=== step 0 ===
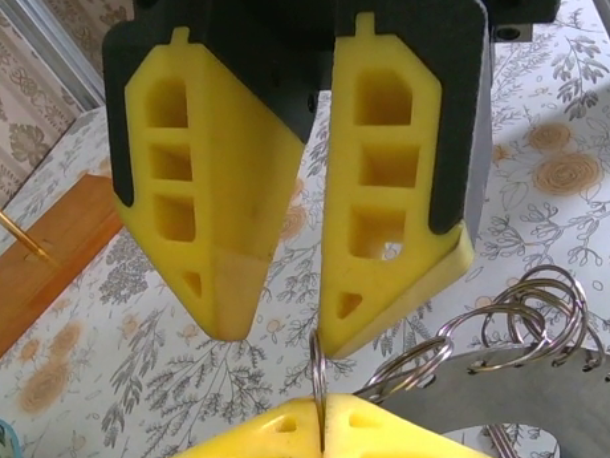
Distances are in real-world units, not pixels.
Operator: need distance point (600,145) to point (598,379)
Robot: Point (600,145) and point (598,379) sit about 243 millimetres from each other.
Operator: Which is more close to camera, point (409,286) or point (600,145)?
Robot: Between point (409,286) and point (600,145), the one more in the foreground is point (409,286).
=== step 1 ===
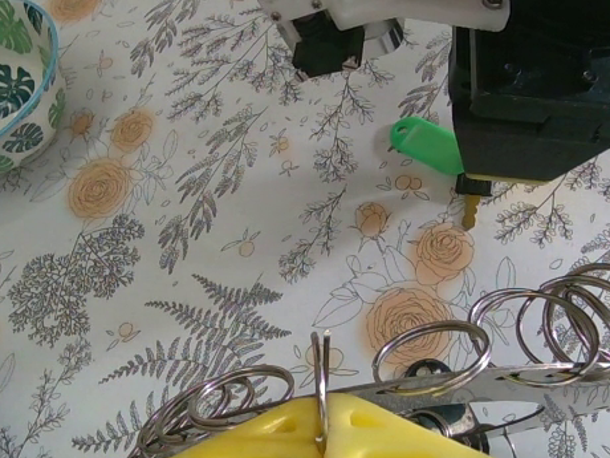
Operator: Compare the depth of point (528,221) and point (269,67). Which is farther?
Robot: As for point (528,221) and point (269,67), the farther away is point (269,67).
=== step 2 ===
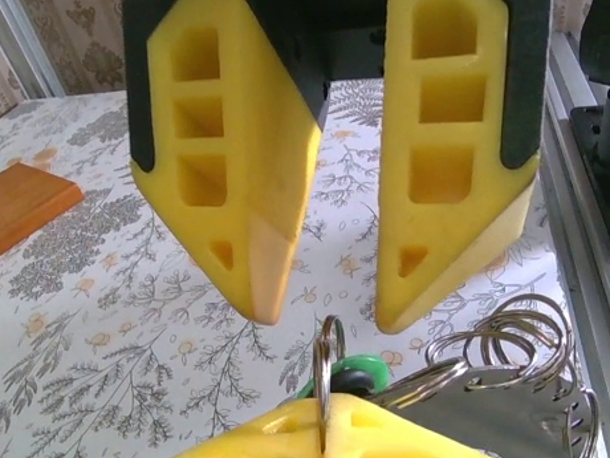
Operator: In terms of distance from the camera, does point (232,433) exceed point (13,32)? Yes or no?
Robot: no
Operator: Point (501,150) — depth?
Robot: Point (501,150) sits 82 millimetres from the camera.
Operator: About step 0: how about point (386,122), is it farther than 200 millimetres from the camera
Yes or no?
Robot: no
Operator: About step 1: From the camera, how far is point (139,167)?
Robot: Looking through the camera, point (139,167) is about 305 millimetres away.
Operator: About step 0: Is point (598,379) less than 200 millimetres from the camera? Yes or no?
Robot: yes
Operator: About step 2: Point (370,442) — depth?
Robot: Seen from the camera, point (370,442) lies at a depth of 73 millimetres.
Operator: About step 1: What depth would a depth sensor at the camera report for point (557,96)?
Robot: As far as I can tell, point (557,96) is 146 millimetres from the camera.
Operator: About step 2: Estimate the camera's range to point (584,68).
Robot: Along the camera's viewing axis, point (584,68) is 344 millimetres out.
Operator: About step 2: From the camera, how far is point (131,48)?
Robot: Along the camera's viewing axis, point (131,48) is 103 millimetres out.
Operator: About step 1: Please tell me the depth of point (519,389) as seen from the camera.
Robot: The camera is separated from point (519,389) by 132 millimetres.
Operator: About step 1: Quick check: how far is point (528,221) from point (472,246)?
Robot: The straight-line distance between point (528,221) and point (472,246) is 29 millimetres.
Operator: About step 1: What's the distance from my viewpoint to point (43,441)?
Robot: Point (43,441) lies at roughly 247 millimetres from the camera.
